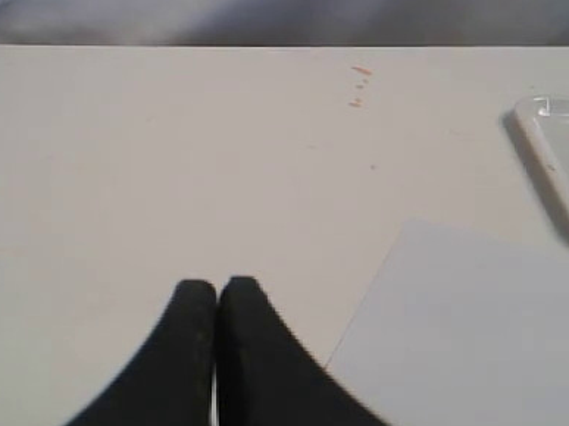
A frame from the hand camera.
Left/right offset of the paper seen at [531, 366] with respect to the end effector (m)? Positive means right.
0.151
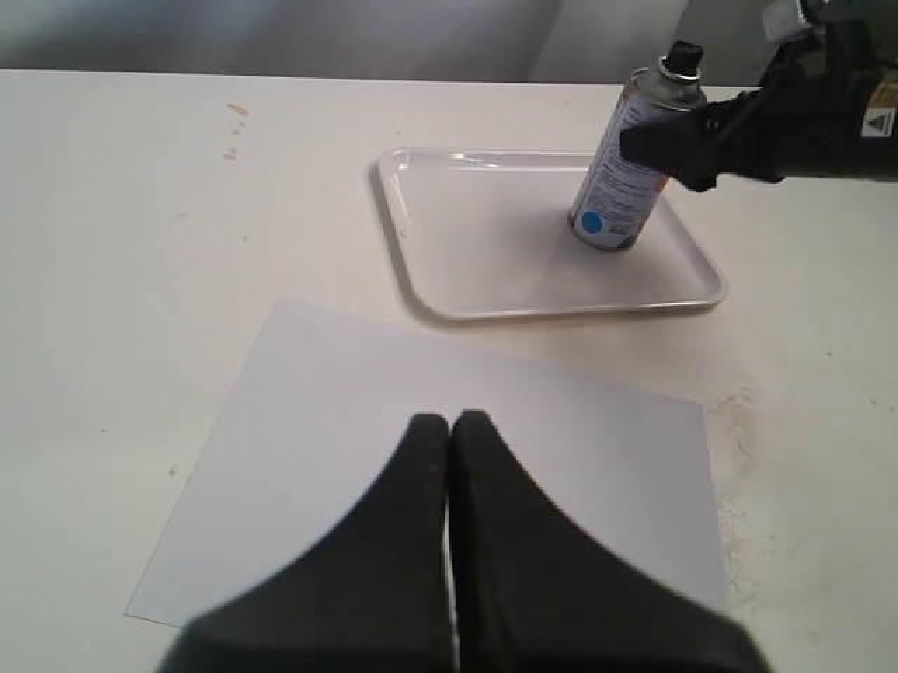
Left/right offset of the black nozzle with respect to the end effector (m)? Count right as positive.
0.162
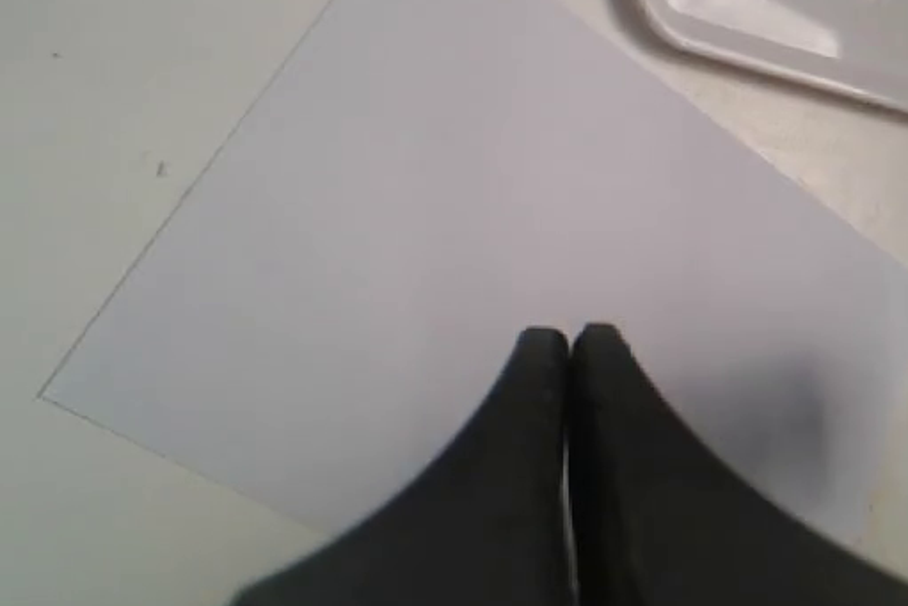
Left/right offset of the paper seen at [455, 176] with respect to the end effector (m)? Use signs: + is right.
-0.042
